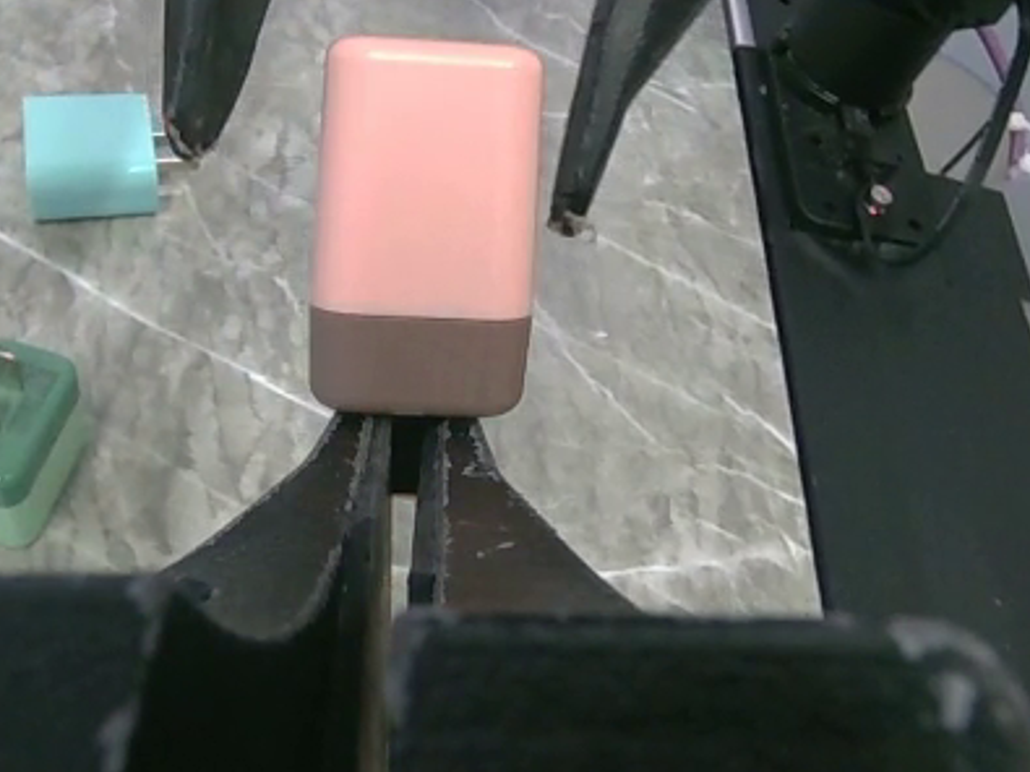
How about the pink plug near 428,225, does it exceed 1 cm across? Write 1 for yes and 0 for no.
1
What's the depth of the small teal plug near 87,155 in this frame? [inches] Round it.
Measured from the camera, the small teal plug near 87,155 is 13 in away.
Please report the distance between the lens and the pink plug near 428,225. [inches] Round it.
From the lens, the pink plug near 428,225 is about 5 in away.
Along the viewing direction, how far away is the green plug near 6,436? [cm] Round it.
Looking through the camera, the green plug near 6,436 is about 26 cm away.
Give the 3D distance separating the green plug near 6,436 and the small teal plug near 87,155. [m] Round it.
The vector from the green plug near 6,436 to the small teal plug near 87,155 has a length of 0.12 m.
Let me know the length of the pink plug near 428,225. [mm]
The true length of the pink plug near 428,225, not its pixel size, is 44 mm.
